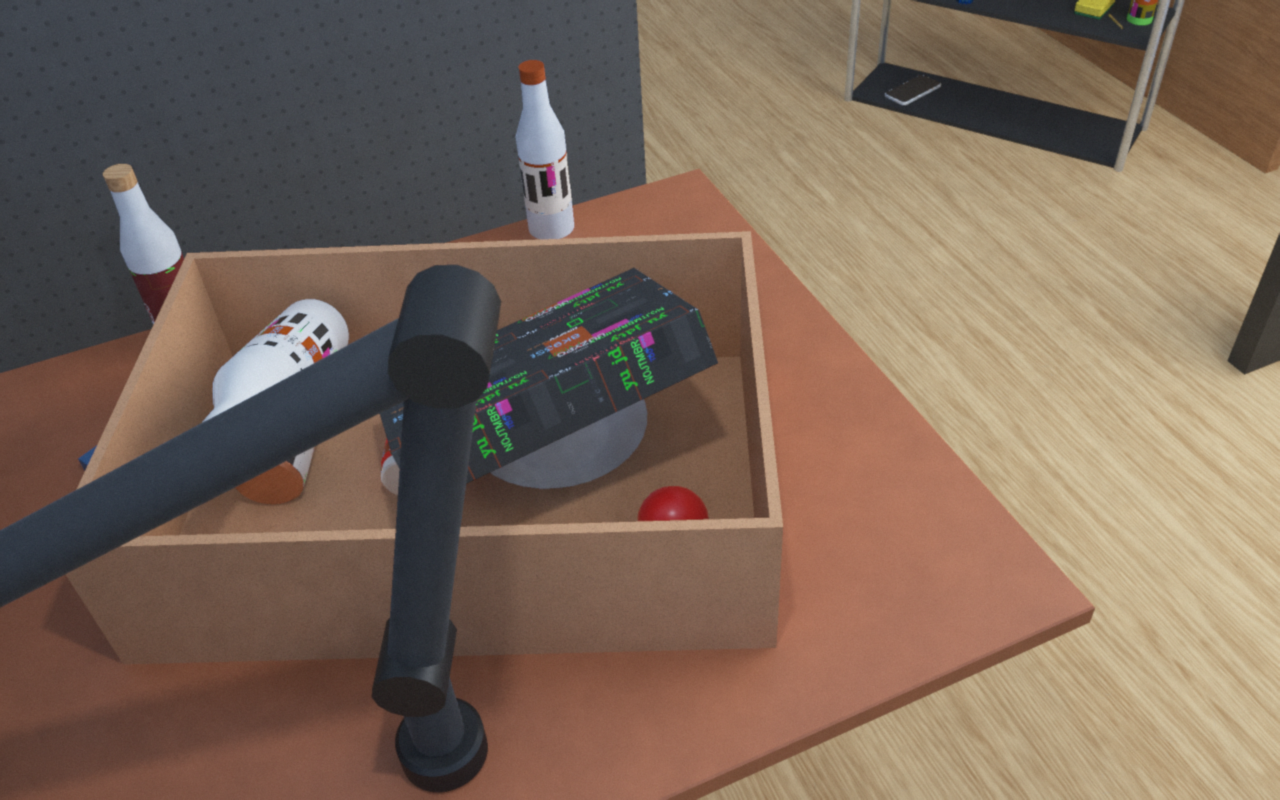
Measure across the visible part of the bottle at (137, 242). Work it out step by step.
Actual span ≈ 5.8 cm
Opposite edges: (120, 250), (169, 228)
Span in the image = √((169 − 120)² + (250 − 228)²) = 54 px
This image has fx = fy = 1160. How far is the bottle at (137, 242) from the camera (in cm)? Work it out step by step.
Distance from the camera = focal length × actual span ÷ span in the image = 1160 × 5.8 ÷ 54 = 124.6 cm
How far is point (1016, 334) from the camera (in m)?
2.37
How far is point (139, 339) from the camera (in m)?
1.41
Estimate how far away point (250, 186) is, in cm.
159.7
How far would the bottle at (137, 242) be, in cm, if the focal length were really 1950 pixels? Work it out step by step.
Distance from the camera = focal length × actual span ÷ span in the image = 1950 × 5.8 ÷ 54 = 209.4 cm
